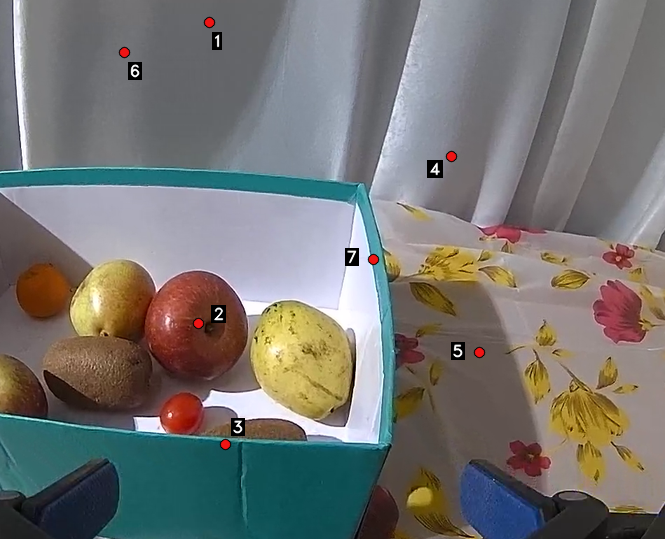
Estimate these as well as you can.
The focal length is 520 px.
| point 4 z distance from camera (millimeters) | 505 |
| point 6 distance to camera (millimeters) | 398 |
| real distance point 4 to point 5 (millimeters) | 212 |
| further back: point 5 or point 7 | point 5 |
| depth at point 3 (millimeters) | 174 |
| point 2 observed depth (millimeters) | 305 |
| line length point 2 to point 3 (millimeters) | 141 |
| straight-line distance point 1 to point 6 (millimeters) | 75 |
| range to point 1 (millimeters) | 405 |
